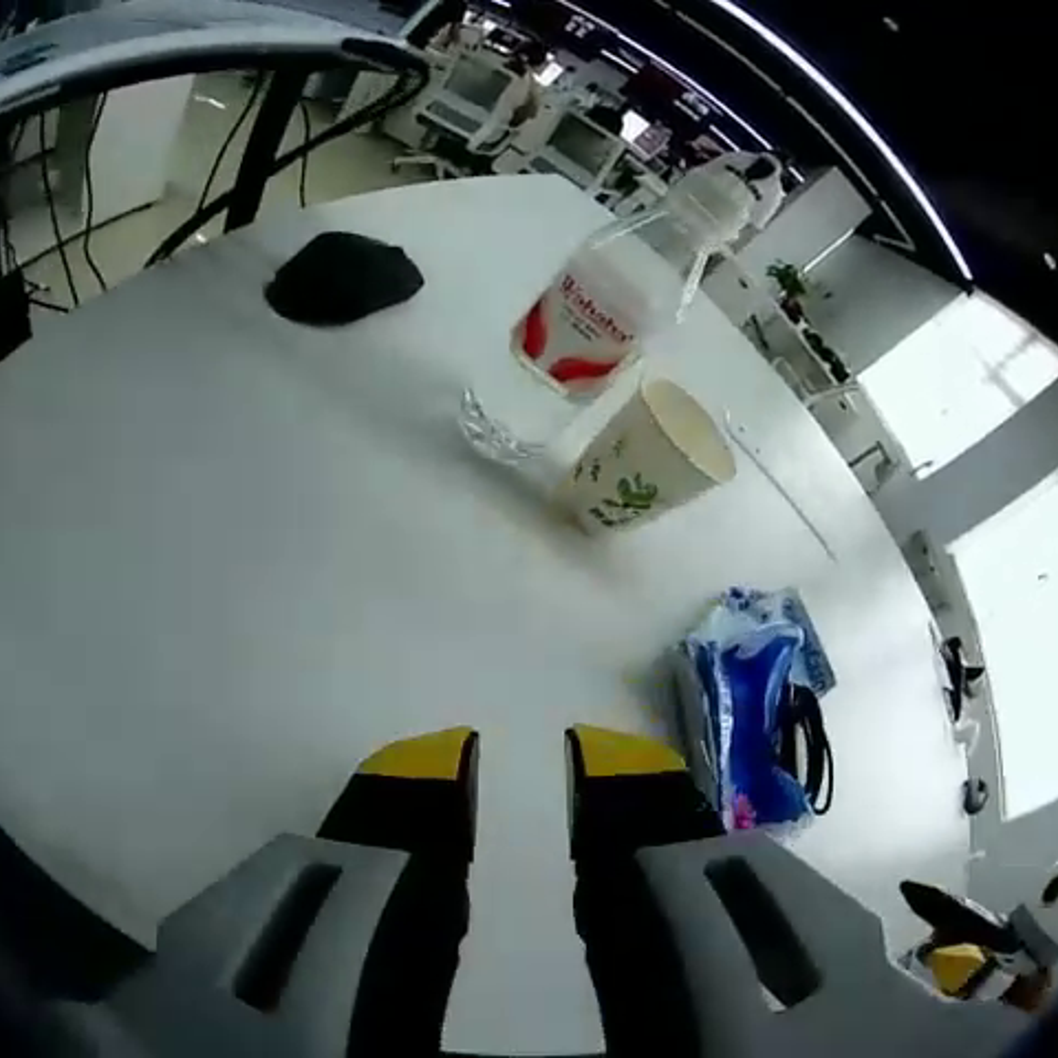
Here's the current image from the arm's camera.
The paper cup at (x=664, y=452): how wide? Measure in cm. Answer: 6
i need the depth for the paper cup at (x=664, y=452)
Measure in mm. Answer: 203
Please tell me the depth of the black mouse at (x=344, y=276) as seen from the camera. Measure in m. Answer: 0.22
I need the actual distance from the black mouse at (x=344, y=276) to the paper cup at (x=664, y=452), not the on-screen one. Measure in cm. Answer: 19
